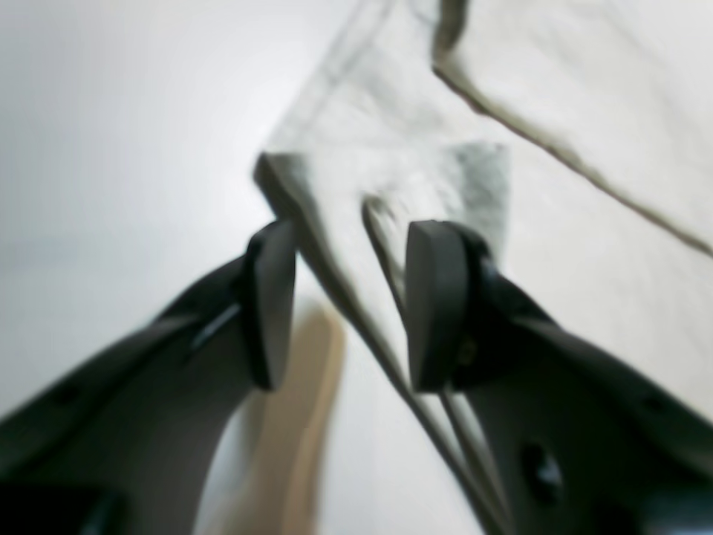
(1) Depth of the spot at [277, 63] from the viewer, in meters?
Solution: That's 0.141 meters.
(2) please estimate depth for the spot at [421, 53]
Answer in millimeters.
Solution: 169 millimeters or so.
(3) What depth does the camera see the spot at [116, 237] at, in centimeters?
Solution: Depth: 11.2 centimeters.
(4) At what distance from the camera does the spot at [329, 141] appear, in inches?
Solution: Approximately 5.7 inches.
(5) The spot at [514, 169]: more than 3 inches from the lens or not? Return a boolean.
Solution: True
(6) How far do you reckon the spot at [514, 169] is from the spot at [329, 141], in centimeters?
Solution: 9.1 centimeters or so.
